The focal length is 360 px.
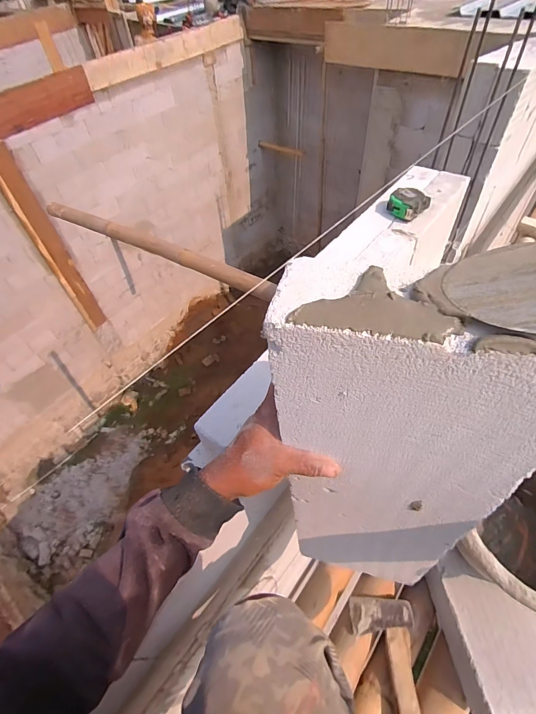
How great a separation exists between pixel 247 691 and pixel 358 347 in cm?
25.5

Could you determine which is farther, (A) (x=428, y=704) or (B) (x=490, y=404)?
(A) (x=428, y=704)

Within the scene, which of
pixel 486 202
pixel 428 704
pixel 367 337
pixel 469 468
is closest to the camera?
pixel 367 337

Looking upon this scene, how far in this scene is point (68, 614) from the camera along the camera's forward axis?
0.982 ft

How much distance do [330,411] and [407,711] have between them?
544mm

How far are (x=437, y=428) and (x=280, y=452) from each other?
0.144 meters

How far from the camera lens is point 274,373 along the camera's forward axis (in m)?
0.260

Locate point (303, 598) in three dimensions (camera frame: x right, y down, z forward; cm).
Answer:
(6.3, 43.2, 63.9)

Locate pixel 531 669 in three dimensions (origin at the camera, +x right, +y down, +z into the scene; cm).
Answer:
(36.4, 43.3, 49.4)

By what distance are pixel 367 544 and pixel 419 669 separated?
0.263 metres

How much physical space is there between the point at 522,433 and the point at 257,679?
0.253 meters

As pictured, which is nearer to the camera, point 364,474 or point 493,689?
point 364,474

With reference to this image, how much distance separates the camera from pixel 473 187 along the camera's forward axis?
106.5 centimetres

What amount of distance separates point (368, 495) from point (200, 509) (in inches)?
7.19

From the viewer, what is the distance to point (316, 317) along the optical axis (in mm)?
220

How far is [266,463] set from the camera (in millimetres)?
339

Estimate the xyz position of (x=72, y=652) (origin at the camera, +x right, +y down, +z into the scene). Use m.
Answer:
(-0.159, 0.240, 0.291)

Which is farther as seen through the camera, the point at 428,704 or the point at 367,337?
the point at 428,704

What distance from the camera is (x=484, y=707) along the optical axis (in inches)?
18.87

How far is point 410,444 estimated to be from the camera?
0.285 m

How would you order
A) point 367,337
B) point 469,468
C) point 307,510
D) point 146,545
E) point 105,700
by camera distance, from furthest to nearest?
point 105,700, point 307,510, point 146,545, point 469,468, point 367,337

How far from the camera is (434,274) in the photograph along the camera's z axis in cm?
23.2

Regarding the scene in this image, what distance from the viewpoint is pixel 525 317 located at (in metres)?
0.191
